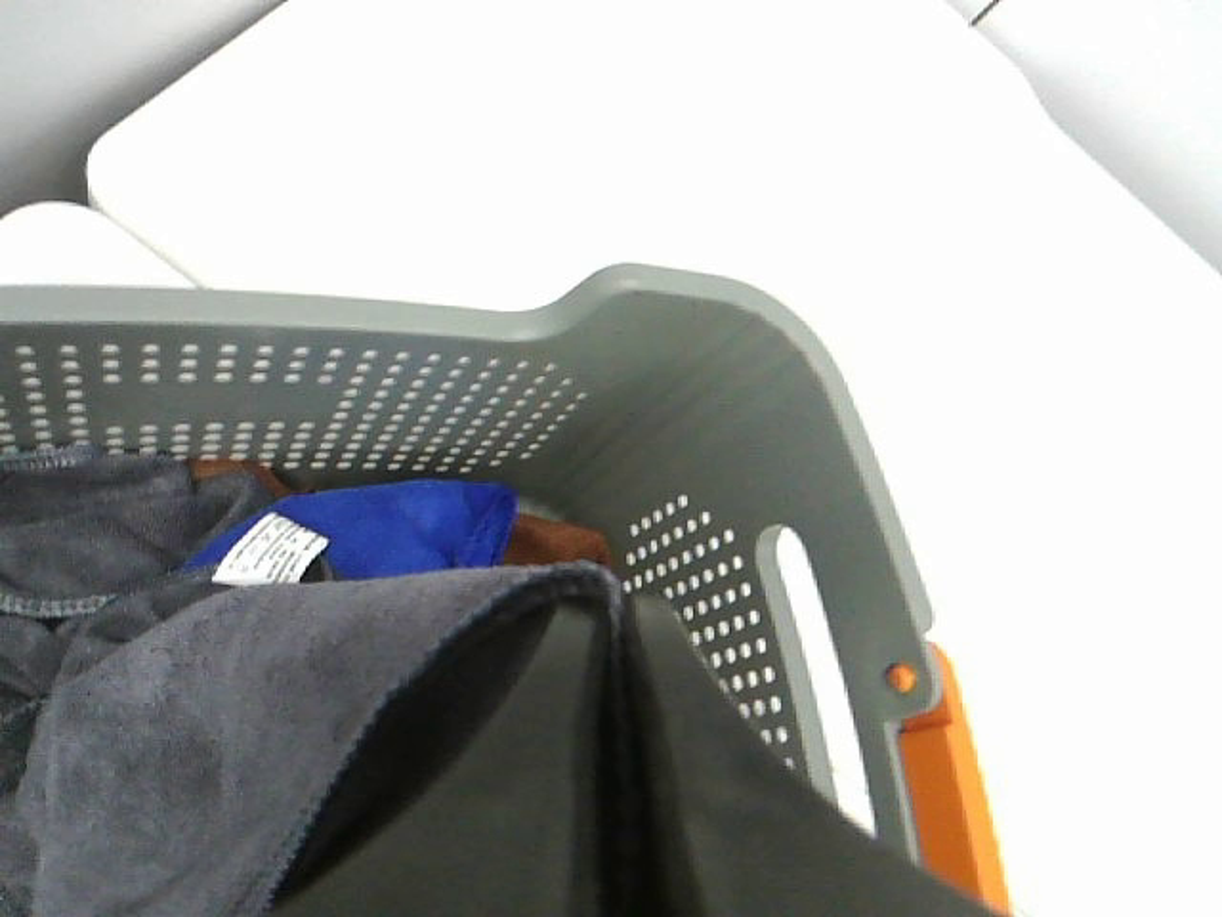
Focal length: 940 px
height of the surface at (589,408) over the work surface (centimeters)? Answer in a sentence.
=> It's 11.0 cm up.
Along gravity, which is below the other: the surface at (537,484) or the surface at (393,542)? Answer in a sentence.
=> The surface at (537,484) is lower.
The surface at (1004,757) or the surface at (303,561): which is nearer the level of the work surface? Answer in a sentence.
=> It's the surface at (1004,757).
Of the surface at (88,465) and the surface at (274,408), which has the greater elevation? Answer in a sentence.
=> The surface at (274,408) is higher.
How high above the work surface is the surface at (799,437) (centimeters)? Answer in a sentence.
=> Its height is 17.2 cm.
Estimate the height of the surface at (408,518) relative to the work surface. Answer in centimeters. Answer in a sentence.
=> Its height is 7.8 cm.
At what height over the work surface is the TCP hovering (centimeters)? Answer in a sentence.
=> The drop is 29.9 cm.
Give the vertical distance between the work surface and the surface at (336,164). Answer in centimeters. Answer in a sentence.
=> It's 0.0 cm up.
